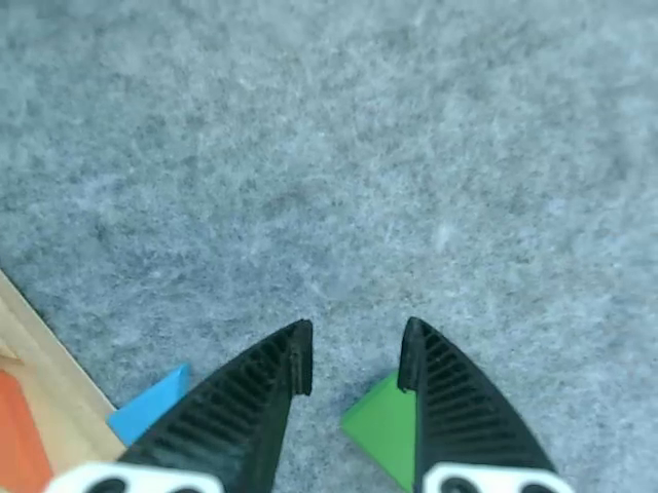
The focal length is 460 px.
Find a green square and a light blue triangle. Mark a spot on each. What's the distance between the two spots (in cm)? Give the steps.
Green square: at (385, 408), depth: about 14.6 cm
Light blue triangle: at (129, 421), depth: about 15.8 cm
Difference in the image plane: about 8.6 cm
Depth difference = 15.8 - 14.6 = 1.2 cm
Distance = sqrt(difference in the image plane^2 + depth difference^2) = sqrt(8.6^2 + 1.2^2) = 8.7 cm
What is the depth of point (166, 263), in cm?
15.4
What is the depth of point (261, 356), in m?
0.107
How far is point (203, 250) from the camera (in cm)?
15.1
